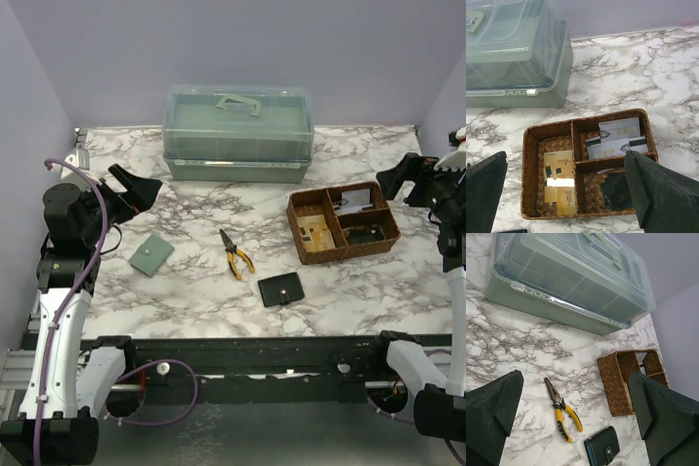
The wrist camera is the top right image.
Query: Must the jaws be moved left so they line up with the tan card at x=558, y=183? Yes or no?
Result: Yes.
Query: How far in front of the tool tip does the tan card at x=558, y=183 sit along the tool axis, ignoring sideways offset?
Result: 12.6 centimetres.
